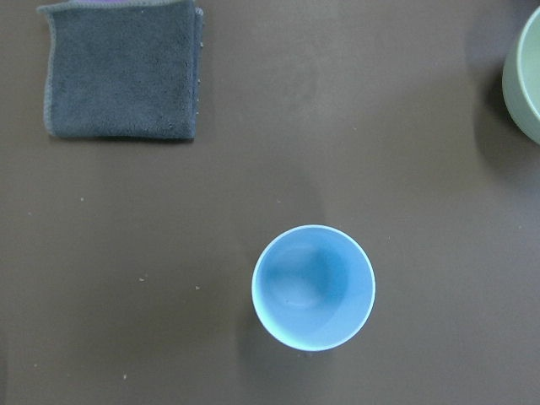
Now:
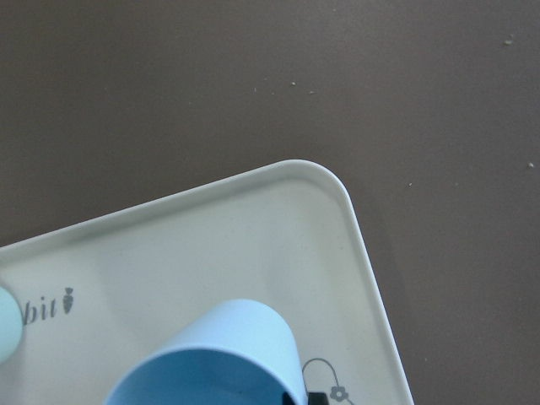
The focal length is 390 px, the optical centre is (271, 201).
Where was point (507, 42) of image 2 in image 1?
[142, 278]
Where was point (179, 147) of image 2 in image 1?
out of view
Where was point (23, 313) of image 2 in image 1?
out of view
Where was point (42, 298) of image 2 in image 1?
out of view
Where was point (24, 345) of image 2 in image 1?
out of view
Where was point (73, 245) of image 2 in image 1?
out of view
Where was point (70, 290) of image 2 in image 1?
out of view
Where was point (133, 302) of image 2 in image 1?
out of view
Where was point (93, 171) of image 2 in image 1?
out of view
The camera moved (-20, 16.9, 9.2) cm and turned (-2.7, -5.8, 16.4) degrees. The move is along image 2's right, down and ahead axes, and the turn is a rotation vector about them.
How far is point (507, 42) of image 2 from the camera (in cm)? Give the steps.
Same point in image 1: (142, 278)
Lens distortion: small
With the camera's turn undone = (142, 278) rotated by (2.7, 5.8, -16.4) degrees = (208, 284)
Parallax in x = 208 − 507 = -299 px
Pixels from centre = 208 − 271 = -63 px
Depth = (focal length × move right − pixels from centre × move ahead) ÷ parallax = (390 × (-20) − (-63) × 9.2) ÷ (-299) = (-7800 − (-579.6)) ÷ (-299) = -7220.4 ÷ (-299) = 24.1 cm
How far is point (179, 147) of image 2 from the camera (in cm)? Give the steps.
Same point in image 1: out of view, so can't triangulate
Depth ≈ 25.9 cm
